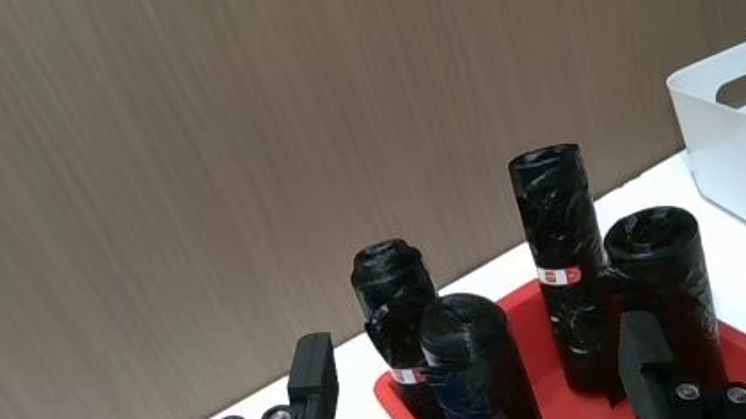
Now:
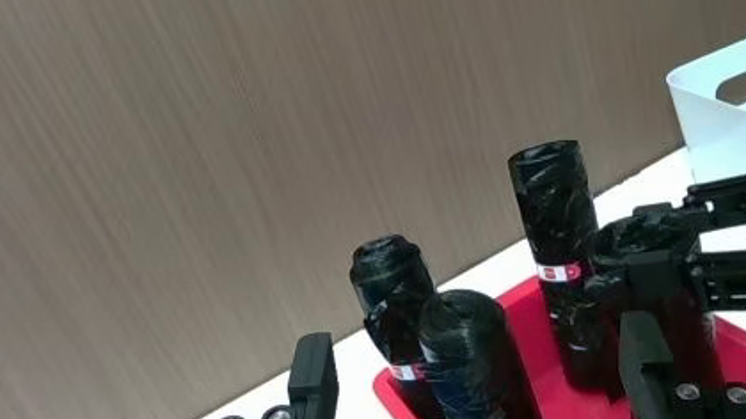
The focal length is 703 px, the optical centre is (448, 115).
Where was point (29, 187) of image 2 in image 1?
[31, 190]
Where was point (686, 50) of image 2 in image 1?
[687, 52]
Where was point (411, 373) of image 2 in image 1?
[412, 377]
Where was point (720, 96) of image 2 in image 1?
[720, 99]
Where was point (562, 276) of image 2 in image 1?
[562, 279]
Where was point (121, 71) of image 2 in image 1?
[123, 75]
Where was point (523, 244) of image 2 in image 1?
[524, 247]
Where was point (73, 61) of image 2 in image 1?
[75, 64]
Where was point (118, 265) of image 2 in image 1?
[119, 268]
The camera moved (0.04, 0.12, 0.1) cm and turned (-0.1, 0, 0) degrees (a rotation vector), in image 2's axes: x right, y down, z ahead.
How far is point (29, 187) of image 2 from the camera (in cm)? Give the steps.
In image 1: (31, 190)
Lens distortion: small
Corrected for the turn = (31, 190) rotated by (0.1, 0, 0) degrees = (31, 189)
Parallax in x = 31 - 29 = 2 px, too small to triangulate
Depth by eye ≈ 47.9 cm
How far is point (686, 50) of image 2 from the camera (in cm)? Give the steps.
In image 1: (687, 52)
Lens distortion: small
Corrected for the turn = (687, 52) rotated by (0.1, 0, 0) degrees = (687, 51)
Parallax in x = 687 - 686 = 1 px, too small to triangulate
Depth by eye ≈ 72.5 cm
